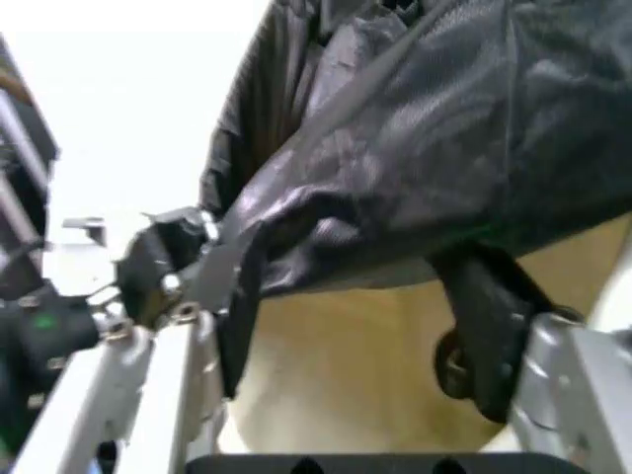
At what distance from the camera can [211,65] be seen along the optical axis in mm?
490

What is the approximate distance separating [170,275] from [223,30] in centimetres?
38.0

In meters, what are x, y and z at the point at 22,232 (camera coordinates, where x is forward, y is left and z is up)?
(0.911, 0.825, 0.013)

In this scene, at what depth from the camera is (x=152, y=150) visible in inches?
23.05

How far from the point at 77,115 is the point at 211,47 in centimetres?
32.6

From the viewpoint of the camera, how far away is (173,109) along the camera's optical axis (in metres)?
0.54

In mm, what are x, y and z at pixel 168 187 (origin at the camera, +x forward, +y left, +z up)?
(605, 270, 73)

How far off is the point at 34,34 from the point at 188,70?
0.31m

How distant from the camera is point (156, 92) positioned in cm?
53.8

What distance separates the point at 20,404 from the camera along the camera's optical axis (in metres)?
0.15

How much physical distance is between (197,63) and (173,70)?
4.8cm

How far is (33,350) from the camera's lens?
0.15 m

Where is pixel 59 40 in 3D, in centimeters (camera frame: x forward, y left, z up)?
(55.7, 43.9, 25.8)

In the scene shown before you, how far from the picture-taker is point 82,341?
16.0 centimetres

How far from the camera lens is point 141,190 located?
0.62 metres

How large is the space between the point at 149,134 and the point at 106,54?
115 millimetres

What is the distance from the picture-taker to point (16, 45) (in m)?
0.59

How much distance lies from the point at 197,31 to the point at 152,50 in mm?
92
